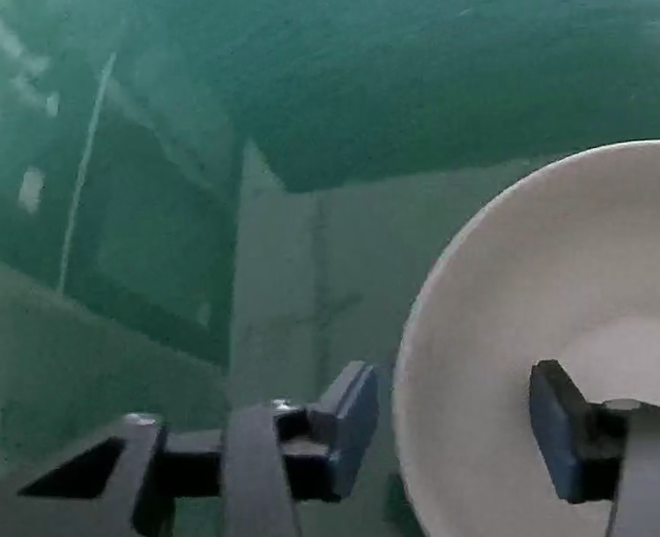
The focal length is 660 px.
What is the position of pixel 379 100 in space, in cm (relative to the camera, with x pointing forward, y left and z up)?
(22.8, -1.7, 6.0)

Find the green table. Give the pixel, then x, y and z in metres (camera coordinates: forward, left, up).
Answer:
[446, 7], at (0.234, -0.042, 0.100)

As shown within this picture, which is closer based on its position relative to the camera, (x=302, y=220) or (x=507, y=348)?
(x=507, y=348)

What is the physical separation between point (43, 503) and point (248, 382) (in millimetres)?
134

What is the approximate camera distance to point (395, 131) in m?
0.22

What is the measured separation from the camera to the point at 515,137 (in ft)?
0.67

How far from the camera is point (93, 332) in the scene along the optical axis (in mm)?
238

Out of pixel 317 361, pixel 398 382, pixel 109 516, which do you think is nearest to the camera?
pixel 109 516

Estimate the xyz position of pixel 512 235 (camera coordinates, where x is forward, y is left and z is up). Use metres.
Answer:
(0.132, -0.038, 0.007)

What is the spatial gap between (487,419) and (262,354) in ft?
0.31

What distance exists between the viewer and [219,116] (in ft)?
0.83

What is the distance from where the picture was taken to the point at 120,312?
0.24 meters

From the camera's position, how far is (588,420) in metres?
0.10

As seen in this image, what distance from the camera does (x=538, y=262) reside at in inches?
5.30

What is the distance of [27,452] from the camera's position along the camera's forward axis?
0.758ft

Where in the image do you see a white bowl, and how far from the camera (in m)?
(657, 316), 0.137 m

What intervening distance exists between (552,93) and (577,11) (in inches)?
1.51

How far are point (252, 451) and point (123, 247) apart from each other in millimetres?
173

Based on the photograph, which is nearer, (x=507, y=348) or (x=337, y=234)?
(x=507, y=348)
